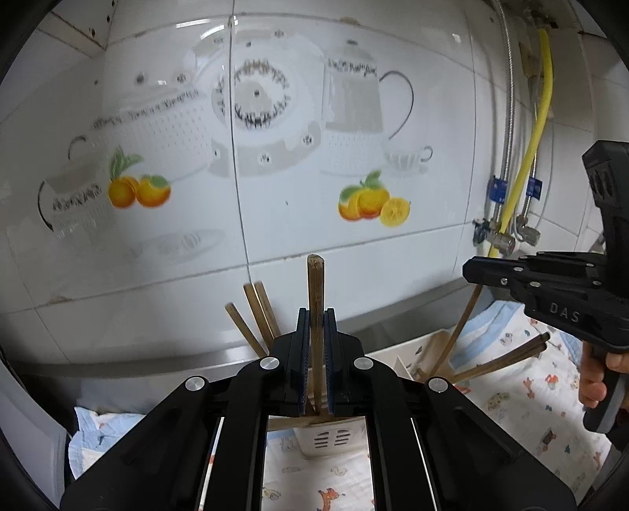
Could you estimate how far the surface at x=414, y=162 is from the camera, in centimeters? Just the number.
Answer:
25.7
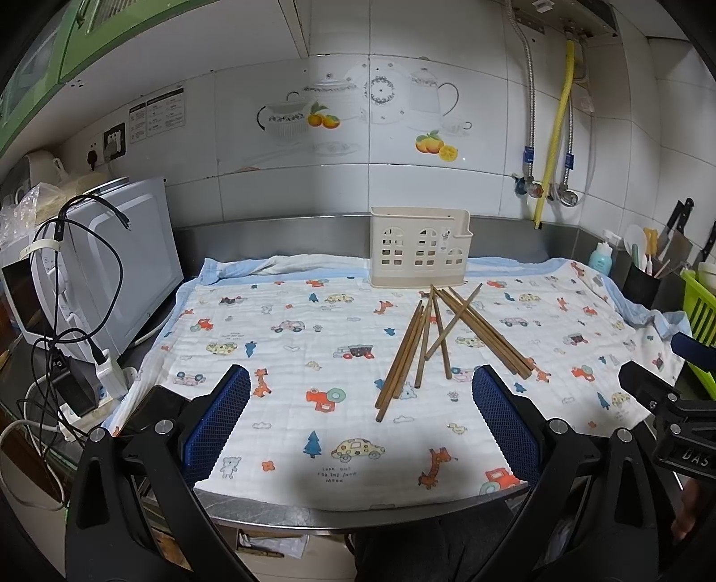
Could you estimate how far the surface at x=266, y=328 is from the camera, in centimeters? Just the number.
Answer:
41.1
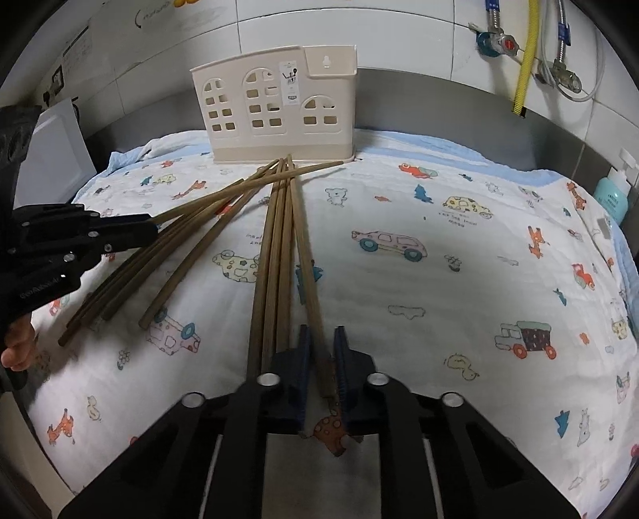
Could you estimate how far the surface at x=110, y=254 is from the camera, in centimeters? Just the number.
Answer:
18.8
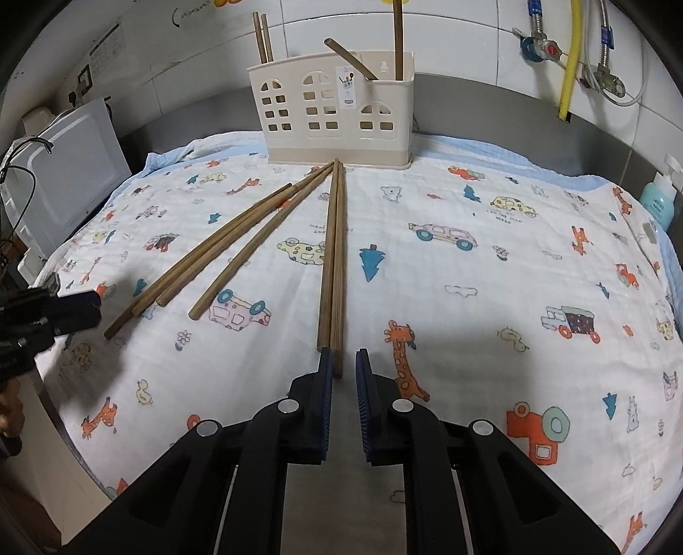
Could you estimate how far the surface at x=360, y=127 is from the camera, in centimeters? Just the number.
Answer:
25.0
